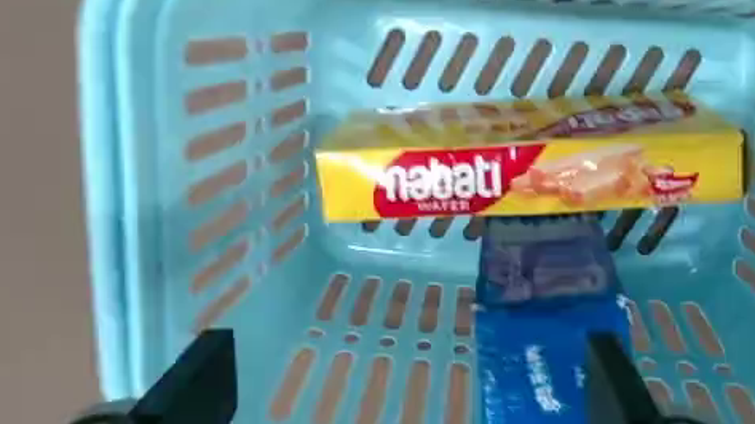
If a grasp were aimed at the exact centre of this view, on which side of the gripper would the blue packet at 548,364 be, left or right? Format: JSON
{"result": "right"}
For someone behind the camera facing the same way, is the long yellow box at 532,174 on their left-hand side? Format: JSON
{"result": "no"}
